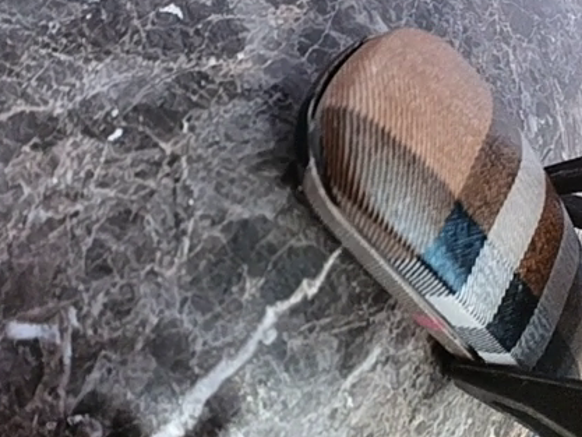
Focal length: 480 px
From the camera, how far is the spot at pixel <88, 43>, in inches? 3.8
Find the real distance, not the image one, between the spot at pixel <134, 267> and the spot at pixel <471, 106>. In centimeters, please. 8.9
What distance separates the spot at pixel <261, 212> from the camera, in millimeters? 120
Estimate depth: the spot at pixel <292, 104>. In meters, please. 0.127
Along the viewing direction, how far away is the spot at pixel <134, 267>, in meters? 0.100
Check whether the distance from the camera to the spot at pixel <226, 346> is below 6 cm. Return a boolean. false
